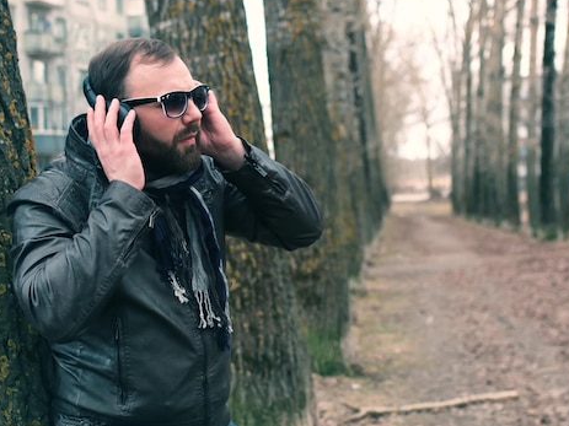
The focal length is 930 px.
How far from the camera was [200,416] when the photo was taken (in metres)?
2.74

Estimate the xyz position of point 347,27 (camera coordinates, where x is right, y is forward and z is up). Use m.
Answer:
(1.23, 18.35, 3.64)

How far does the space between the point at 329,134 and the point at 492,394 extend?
349 centimetres

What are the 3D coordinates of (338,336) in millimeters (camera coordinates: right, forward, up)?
(580, 10002, -1331)

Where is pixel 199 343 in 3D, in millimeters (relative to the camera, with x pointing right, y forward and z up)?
(-246, 2709, -379)

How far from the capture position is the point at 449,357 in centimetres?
1084

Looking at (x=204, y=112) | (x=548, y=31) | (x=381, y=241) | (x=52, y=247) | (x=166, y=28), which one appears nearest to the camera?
(x=52, y=247)

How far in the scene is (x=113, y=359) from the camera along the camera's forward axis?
8.53ft

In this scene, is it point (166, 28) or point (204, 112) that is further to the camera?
point (166, 28)

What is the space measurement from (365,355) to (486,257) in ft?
48.8

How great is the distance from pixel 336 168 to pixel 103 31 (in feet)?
67.9

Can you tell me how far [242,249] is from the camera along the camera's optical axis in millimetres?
5439

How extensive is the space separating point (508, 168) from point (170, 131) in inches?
1292

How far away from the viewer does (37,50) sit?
87.8 feet

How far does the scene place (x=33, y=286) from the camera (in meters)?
2.44

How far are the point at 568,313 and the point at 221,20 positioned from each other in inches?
356

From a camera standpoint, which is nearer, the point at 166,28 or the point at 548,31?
the point at 166,28

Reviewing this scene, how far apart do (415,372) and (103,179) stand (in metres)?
7.82

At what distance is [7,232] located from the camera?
288 centimetres

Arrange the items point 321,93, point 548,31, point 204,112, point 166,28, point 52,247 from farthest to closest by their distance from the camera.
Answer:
point 548,31 → point 321,93 → point 166,28 → point 204,112 → point 52,247

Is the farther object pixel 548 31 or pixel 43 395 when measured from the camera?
pixel 548 31

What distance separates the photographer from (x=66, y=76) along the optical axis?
90.2 feet

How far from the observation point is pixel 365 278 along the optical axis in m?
20.2
